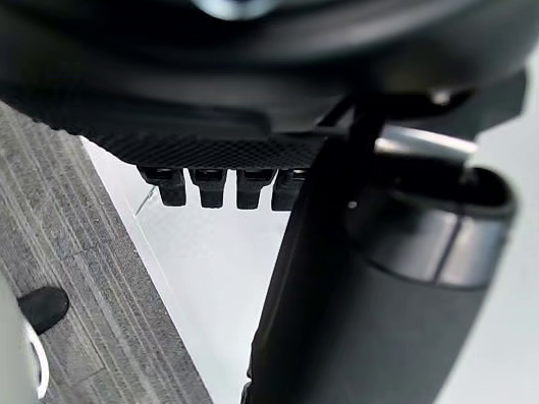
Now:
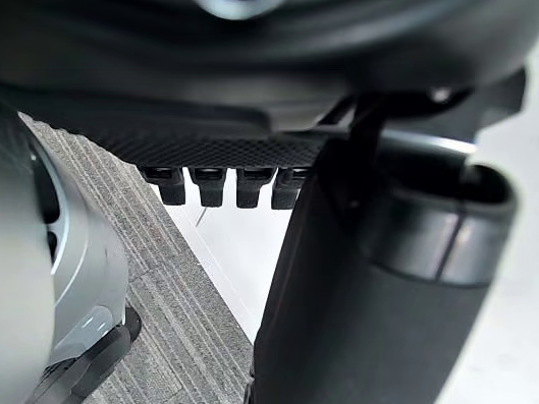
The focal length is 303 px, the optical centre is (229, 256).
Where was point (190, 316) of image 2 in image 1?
[119, 300]
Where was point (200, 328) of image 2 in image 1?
[128, 312]
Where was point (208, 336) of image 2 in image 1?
[136, 320]
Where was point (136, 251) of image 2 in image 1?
[71, 230]
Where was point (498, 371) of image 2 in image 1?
hidden
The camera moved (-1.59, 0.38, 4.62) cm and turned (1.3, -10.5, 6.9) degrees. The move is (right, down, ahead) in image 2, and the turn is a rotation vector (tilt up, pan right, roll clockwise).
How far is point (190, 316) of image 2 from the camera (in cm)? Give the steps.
In image 1: (119, 300)
Lens distortion: small
With the camera's turn undone = (119, 300) rotated by (-1.3, 10.5, -6.9) degrees = (184, 314)
Parallax in x = 184 - 190 = -6 px, too small to triangulate
Estimated depth ≈ 57.4 cm
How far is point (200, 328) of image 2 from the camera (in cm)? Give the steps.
In image 1: (128, 312)
Lens distortion: small
With the camera's turn undone = (128, 312) rotated by (-1.3, 10.5, -6.9) degrees = (194, 325)
Parallax in x = 194 - 200 = -6 px, too small to triangulate
Estimated depth ≈ 57.5 cm
